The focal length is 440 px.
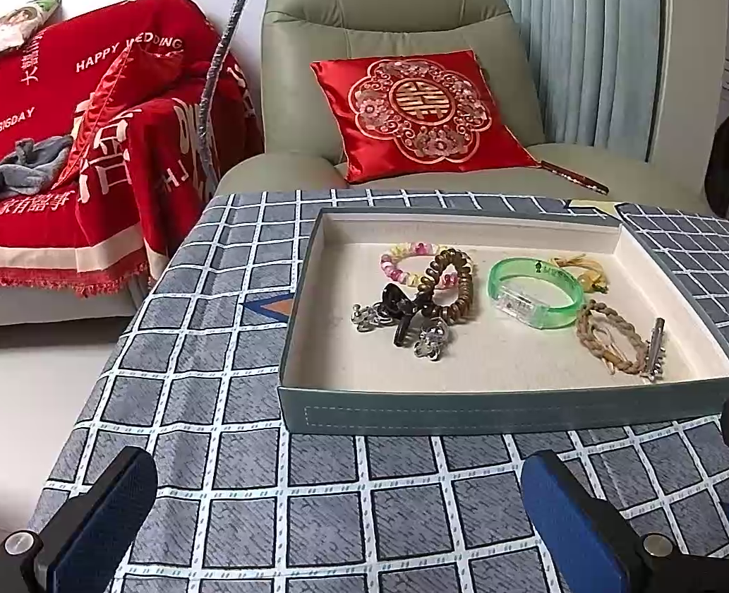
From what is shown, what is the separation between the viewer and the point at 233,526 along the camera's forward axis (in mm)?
173

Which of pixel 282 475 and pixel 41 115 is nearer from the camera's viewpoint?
pixel 282 475

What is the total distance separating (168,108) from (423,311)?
0.807 m

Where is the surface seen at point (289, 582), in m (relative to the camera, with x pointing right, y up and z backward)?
(-0.030, -0.119, -0.152)

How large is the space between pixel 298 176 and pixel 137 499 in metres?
0.686

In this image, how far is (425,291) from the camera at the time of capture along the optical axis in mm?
283

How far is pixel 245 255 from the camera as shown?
0.379 m

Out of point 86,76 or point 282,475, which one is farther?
point 86,76

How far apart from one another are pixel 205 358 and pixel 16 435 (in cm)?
100.6

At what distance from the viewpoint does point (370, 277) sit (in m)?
0.334

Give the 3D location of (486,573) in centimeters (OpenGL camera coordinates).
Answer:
(5.4, -11.6, -15.3)

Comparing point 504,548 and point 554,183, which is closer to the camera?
point 504,548

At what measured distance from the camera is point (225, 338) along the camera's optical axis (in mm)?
283

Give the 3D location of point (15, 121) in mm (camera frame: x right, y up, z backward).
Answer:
(-1243, 667, -1107)

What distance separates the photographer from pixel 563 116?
1.137 metres

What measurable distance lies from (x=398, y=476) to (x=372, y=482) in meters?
0.013

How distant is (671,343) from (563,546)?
0.274 meters

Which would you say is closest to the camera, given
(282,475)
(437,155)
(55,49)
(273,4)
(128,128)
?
(282,475)

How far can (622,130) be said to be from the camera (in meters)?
0.936

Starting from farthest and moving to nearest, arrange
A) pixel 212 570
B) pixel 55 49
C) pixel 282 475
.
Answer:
pixel 55 49
pixel 282 475
pixel 212 570

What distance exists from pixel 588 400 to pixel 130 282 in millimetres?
914

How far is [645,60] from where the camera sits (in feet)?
2.669

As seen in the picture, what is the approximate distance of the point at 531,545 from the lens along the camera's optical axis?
0.163 metres
